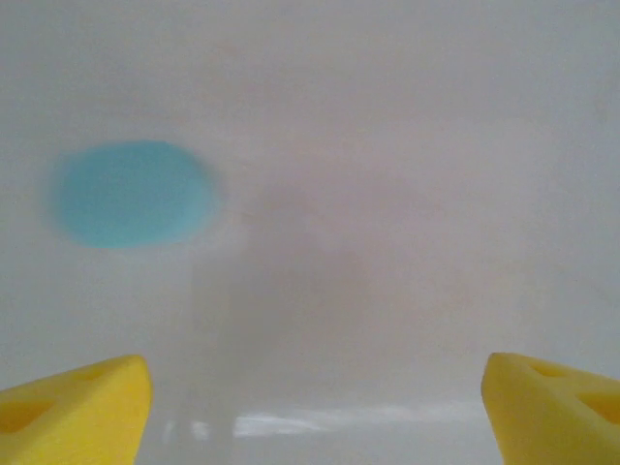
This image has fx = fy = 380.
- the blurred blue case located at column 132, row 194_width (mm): 46
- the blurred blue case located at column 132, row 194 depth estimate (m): 0.167
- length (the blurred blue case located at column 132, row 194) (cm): 7.0
